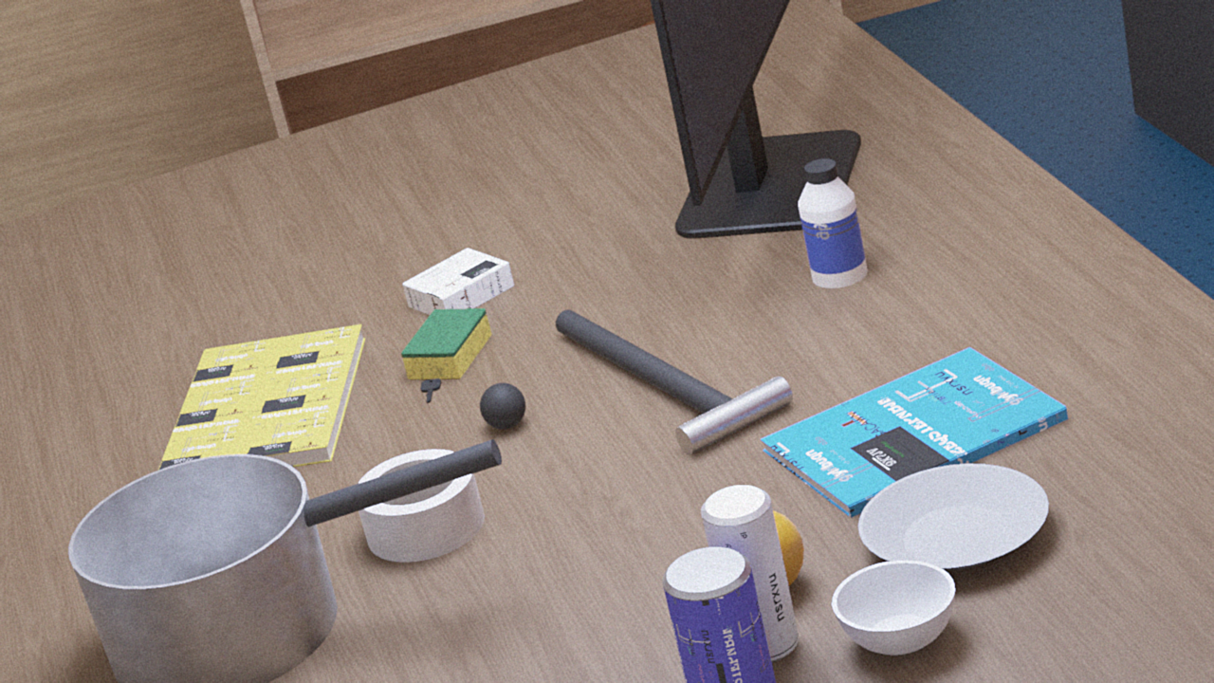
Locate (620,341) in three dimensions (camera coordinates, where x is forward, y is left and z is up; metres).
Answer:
(2.495, -0.013, 0.000)

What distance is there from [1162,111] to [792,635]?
7.498ft

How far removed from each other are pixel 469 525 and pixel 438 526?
0.03 m

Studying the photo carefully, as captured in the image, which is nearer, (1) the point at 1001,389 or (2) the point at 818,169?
(1) the point at 1001,389

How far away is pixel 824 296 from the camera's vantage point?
8.360 feet

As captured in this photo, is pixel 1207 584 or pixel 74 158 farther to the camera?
pixel 74 158

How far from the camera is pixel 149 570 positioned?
2.28 m

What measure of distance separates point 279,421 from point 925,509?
66.9cm

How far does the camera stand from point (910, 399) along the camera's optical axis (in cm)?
231.8

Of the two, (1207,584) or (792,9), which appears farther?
(792,9)

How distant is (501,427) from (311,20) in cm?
142.7

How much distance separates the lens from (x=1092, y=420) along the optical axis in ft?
7.38

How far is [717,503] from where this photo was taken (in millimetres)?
1995

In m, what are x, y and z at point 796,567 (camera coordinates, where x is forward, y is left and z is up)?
(2.092, -0.149, -0.178)

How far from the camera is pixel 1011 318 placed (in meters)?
2.44

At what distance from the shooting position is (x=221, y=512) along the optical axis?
2287mm

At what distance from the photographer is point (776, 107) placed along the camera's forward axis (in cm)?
297.4
